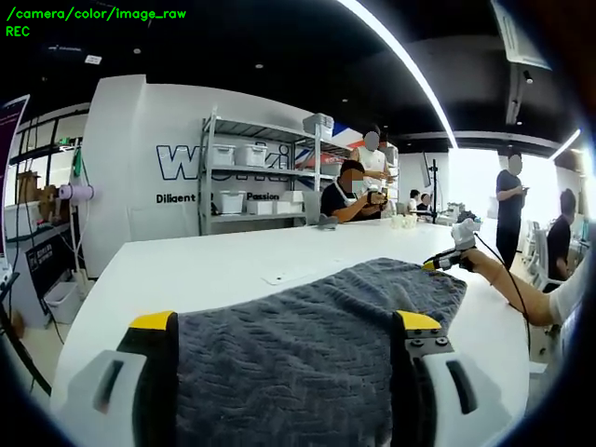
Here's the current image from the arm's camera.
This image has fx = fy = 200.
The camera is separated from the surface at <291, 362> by nineteen centimetres.
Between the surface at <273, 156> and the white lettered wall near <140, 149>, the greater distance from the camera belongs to the surface at <273, 156>.
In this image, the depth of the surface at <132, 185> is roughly one hundred seventy-three centimetres.
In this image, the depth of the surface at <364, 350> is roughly twenty-one centimetres.
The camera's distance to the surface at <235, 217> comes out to two hundred eight centimetres.
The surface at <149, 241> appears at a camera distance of seventy-three centimetres.
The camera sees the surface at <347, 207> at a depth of one hundred fifty-five centimetres.
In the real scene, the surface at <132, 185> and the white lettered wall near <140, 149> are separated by forty-five centimetres, point to point.
